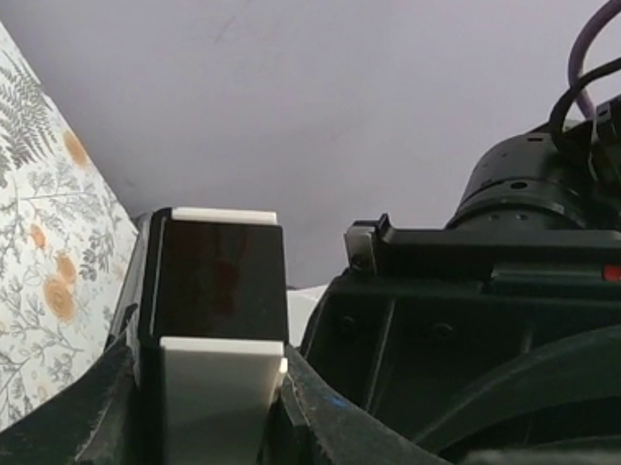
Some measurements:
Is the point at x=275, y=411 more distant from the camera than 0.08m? yes
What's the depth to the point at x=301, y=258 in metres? 0.84
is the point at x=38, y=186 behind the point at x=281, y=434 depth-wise yes
